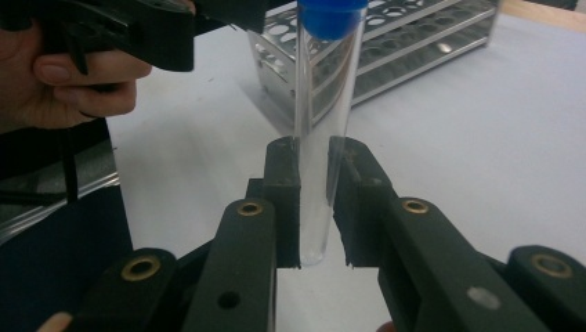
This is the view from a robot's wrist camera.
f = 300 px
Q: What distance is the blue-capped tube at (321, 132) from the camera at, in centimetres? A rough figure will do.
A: 7
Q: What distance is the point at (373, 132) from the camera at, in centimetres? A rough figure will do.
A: 27
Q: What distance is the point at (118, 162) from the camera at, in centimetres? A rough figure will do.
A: 29
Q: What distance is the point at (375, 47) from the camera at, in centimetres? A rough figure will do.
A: 28
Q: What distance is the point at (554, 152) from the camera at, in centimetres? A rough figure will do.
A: 23
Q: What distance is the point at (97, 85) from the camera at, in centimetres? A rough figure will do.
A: 16
